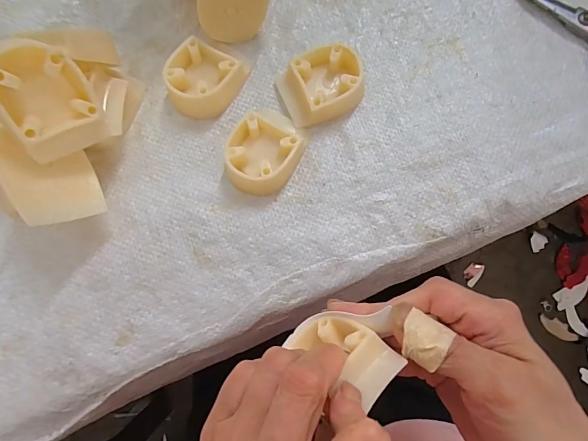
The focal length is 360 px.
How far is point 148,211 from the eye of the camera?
26.9 cm

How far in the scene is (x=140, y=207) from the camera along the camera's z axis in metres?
0.270

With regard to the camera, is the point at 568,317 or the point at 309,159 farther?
the point at 568,317

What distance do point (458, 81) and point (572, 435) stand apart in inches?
9.38

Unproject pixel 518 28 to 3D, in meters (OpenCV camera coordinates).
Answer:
(0.182, -0.156, 0.276)

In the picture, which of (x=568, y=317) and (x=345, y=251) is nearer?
(x=345, y=251)

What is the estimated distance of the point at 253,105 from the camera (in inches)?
11.02

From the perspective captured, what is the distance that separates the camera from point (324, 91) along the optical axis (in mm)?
277

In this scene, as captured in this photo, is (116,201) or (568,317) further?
(568,317)

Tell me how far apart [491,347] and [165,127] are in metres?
0.258

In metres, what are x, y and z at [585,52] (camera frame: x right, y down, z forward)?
(0.233, -0.134, 0.266)

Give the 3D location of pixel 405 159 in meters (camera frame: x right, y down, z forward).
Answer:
(0.083, -0.046, 0.262)

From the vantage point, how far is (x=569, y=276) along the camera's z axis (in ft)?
2.915

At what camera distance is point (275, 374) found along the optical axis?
0.153 metres

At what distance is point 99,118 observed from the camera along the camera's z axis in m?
0.236

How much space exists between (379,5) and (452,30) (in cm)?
6.3

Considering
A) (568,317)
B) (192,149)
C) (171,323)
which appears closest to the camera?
(171,323)

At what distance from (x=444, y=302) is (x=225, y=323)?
0.146 m

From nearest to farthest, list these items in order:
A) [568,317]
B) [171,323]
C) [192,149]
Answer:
[171,323] → [192,149] → [568,317]

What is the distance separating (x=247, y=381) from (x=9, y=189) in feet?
0.563

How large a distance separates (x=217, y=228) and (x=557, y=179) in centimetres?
25.3

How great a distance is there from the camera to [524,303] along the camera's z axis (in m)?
0.894

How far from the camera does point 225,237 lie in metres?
0.260
